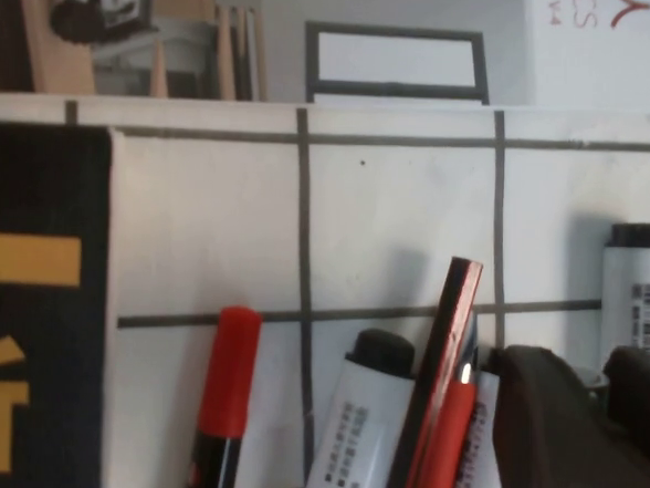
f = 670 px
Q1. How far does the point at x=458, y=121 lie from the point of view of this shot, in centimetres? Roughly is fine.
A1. Somewhere near 15 cm.

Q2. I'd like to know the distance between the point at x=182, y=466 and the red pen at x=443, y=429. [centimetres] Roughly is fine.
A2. Best guess: 5 cm.

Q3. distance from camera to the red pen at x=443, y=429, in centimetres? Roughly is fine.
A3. Depth: 14 cm.

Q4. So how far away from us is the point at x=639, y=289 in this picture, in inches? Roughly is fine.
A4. 6 in, roughly.

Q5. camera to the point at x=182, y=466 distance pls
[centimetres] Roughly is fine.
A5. The depth is 14 cm.

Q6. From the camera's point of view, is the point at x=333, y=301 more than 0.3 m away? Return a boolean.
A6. False

